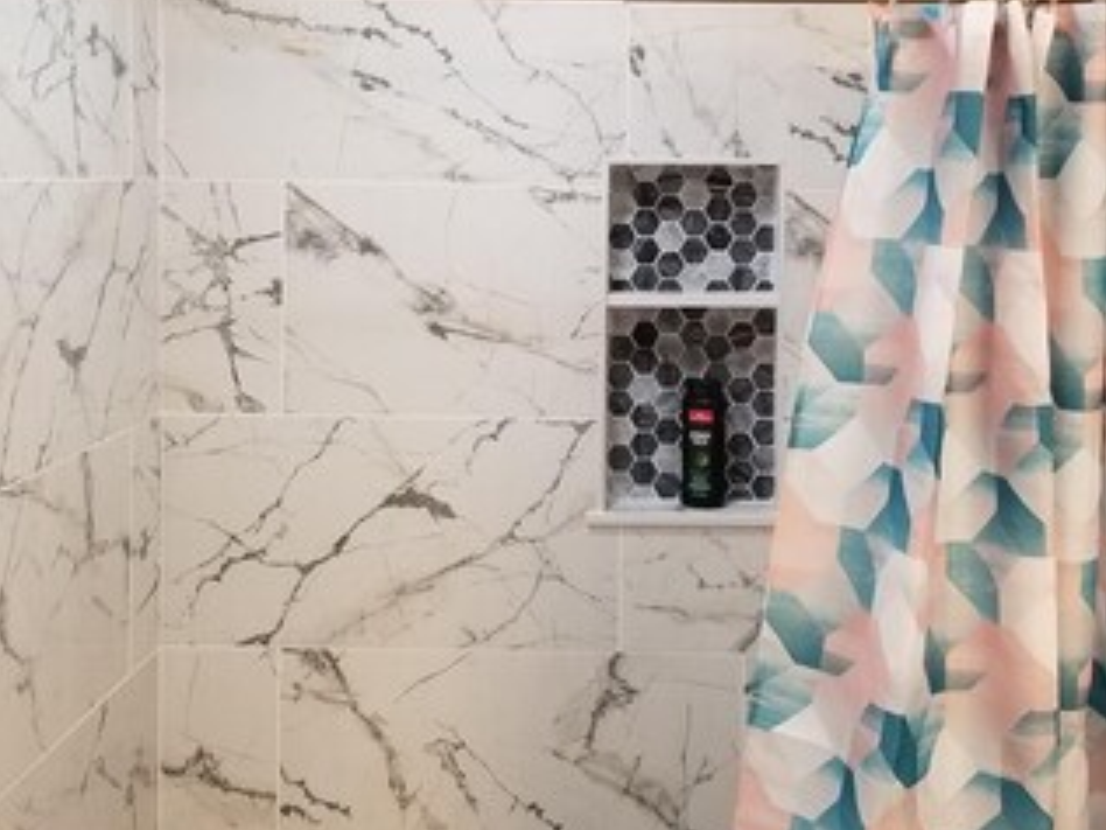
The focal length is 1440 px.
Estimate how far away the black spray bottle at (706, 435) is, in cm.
238.5
